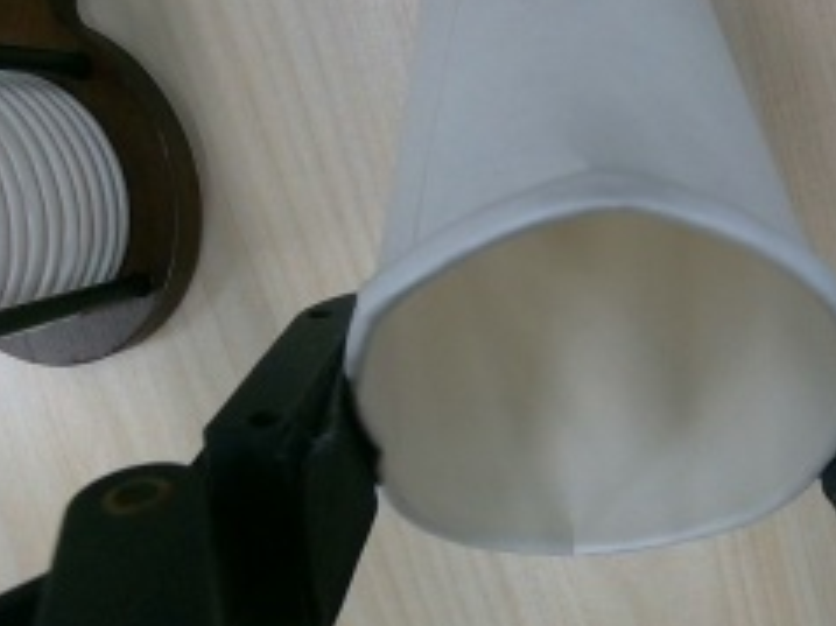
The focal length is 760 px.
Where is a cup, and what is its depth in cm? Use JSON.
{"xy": [536, 351], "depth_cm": 10.4}
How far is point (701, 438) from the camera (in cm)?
9.5
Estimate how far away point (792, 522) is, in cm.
20.6
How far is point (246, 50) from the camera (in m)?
0.214
